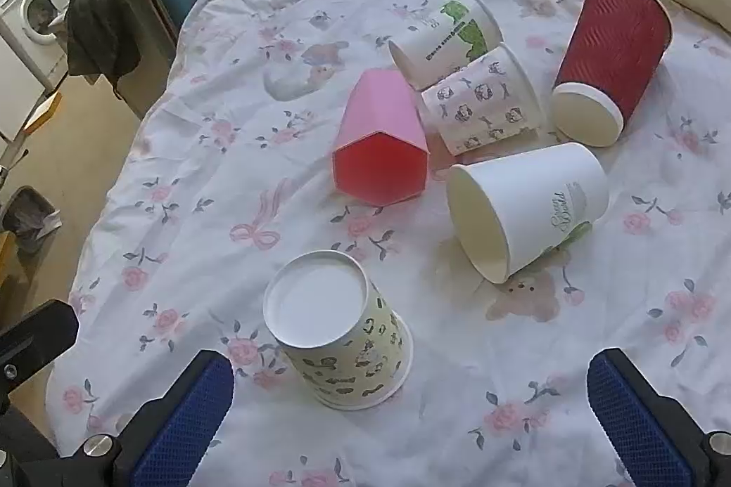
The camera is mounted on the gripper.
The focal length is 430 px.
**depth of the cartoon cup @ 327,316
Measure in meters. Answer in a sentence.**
The distance from the camera to the cartoon cup @ 327,316 is 0.191 m.

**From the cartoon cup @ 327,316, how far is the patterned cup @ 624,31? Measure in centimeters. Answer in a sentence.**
The direct distance between the cartoon cup @ 327,316 and the patterned cup @ 624,31 works out to 29.2 cm.

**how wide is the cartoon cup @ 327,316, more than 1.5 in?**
yes

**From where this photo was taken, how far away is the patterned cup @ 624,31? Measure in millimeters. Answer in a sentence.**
From where the picture was taken, the patterned cup @ 624,31 is about 278 mm away.

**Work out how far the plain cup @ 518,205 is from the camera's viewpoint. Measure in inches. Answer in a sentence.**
The plain cup @ 518,205 has a depth from the camera of 8.5 in.

